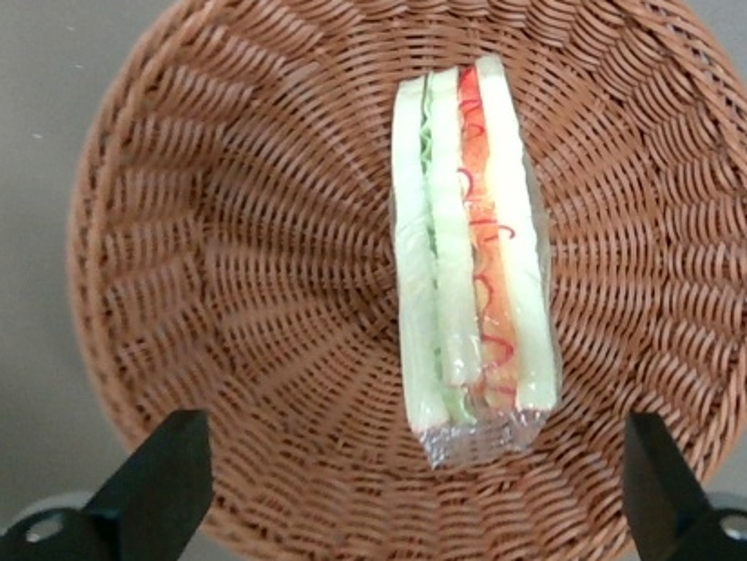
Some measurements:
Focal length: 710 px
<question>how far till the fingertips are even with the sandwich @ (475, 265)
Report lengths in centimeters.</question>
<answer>7 centimeters.</answer>
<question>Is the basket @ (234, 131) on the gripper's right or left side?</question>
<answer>Left.</answer>
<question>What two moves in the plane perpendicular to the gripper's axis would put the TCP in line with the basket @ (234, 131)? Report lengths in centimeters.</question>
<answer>10 centimeters left, 5 centimeters up.</answer>
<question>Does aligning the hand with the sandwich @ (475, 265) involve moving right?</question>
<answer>Yes.</answer>
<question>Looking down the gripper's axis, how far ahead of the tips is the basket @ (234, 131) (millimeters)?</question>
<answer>170 millimeters.</answer>
